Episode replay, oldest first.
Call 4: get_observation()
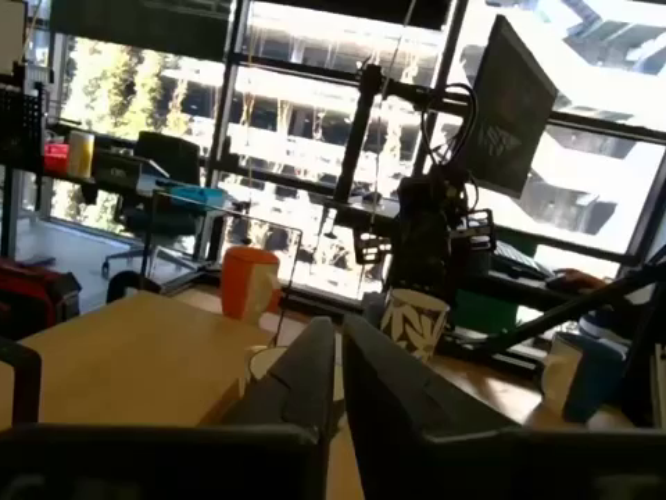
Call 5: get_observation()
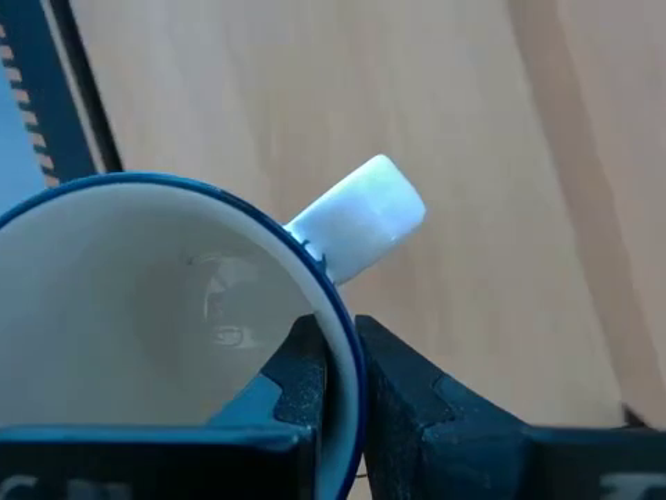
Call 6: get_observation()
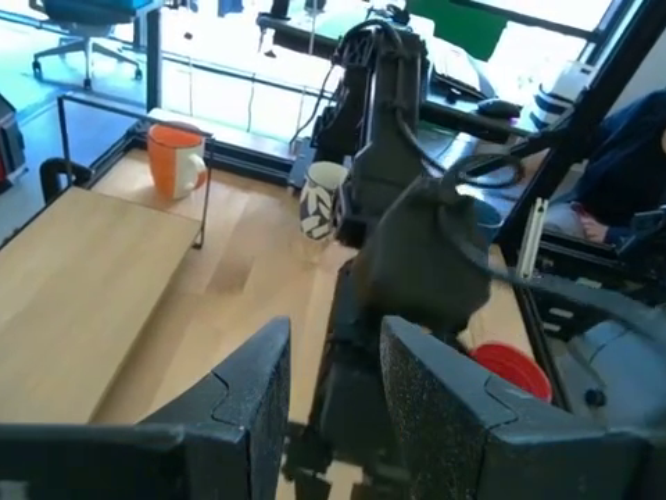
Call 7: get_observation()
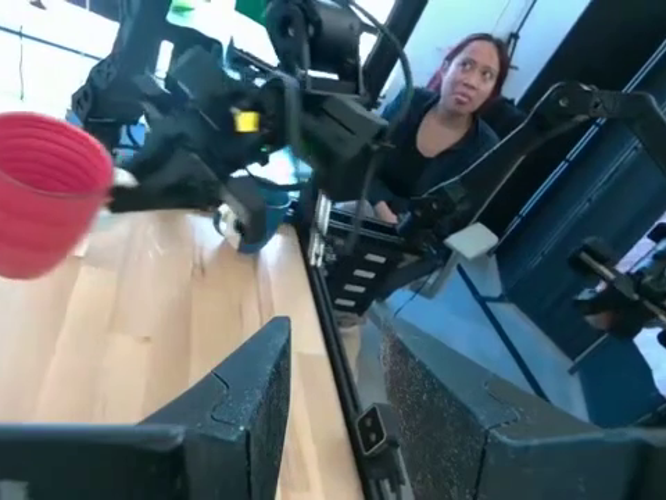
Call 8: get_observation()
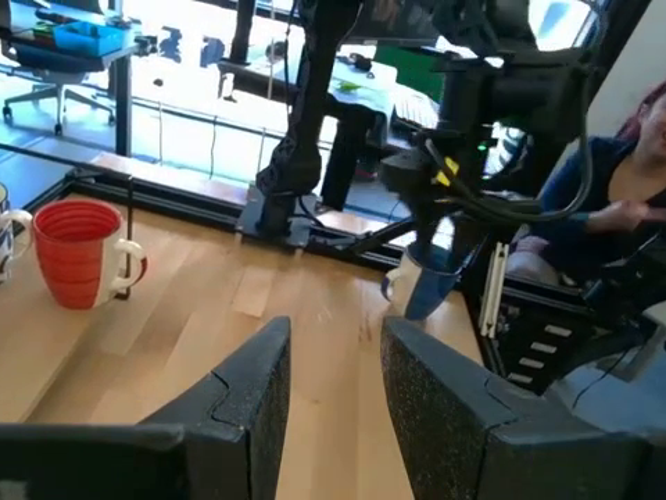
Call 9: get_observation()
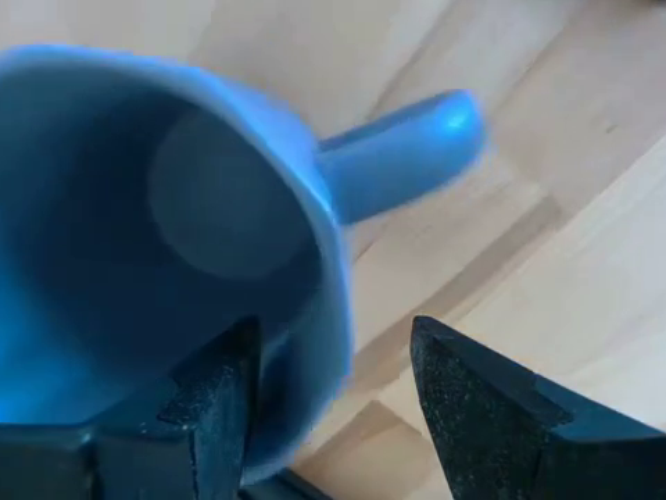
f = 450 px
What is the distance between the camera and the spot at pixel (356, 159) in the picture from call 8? Its depth is about 122 cm.
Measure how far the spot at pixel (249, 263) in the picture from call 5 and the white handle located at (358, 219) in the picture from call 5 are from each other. Looks like 4 cm.
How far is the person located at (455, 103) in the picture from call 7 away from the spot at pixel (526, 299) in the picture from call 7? The distance is about 173 cm.
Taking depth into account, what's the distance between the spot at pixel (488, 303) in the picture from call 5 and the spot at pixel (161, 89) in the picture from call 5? Estimated: 19 cm.
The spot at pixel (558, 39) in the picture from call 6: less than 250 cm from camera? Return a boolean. False
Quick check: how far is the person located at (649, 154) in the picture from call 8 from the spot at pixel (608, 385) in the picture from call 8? About 121 cm.
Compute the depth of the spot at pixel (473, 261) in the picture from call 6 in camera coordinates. Roughly 24 cm from the viewpoint.
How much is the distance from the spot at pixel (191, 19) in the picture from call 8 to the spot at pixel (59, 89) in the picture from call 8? Best guess: 105 cm.
